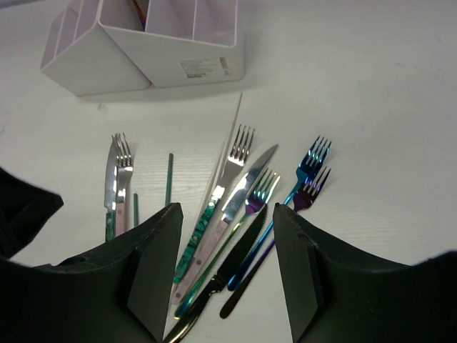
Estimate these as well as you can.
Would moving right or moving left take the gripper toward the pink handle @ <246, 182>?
right
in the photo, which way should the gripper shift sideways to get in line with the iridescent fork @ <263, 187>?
right
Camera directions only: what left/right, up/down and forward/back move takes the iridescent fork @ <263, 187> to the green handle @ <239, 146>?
29mm left / 53mm up / 23mm forward
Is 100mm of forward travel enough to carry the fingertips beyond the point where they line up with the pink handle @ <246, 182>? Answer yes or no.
no
